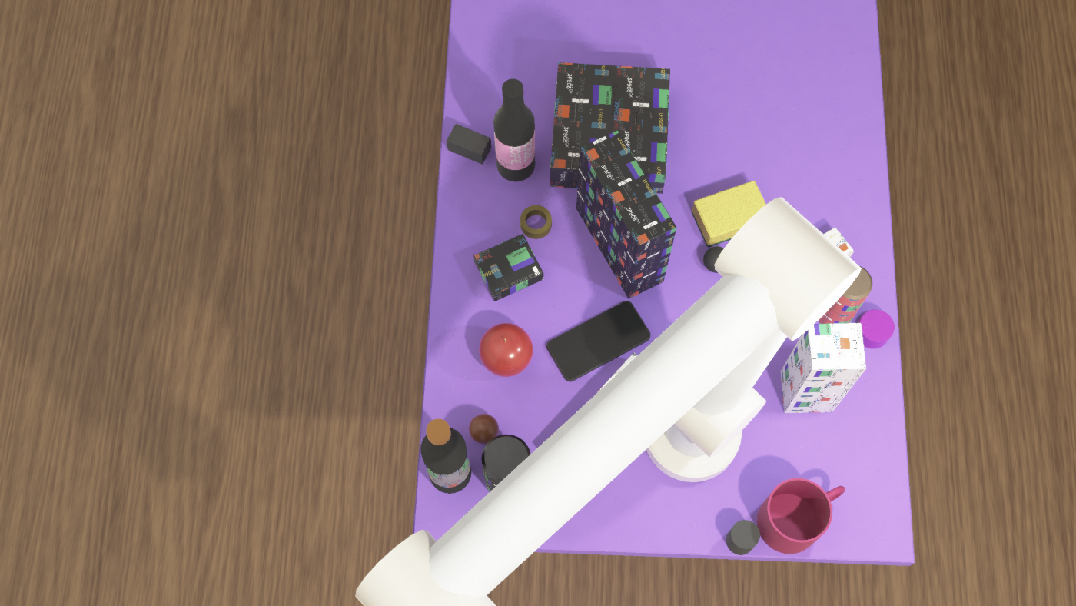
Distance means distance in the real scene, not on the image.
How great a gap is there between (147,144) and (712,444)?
1905 millimetres

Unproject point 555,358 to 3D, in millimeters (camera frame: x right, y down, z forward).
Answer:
(25, 81, 1857)

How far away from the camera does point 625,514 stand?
5.853ft

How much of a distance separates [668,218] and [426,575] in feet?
2.06

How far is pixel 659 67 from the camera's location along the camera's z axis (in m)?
2.04

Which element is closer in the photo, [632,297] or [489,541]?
[489,541]

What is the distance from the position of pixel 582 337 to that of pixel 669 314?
0.14 metres

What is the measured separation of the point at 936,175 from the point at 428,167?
1.19 m

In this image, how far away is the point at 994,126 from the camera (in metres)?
3.03

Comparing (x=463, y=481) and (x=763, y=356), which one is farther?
(x=463, y=481)

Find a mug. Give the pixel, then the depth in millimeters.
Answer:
(795, 514), 1779 millimeters

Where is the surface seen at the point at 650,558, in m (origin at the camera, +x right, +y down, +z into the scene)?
(0.236, 0.537, 2.673)

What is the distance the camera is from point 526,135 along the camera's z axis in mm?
1842

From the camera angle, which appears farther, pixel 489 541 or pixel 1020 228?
pixel 1020 228

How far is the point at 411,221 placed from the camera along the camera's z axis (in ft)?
9.68

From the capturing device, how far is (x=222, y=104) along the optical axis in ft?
10.04

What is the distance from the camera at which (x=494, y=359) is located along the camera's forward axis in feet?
5.91

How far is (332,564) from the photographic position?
2.67 metres
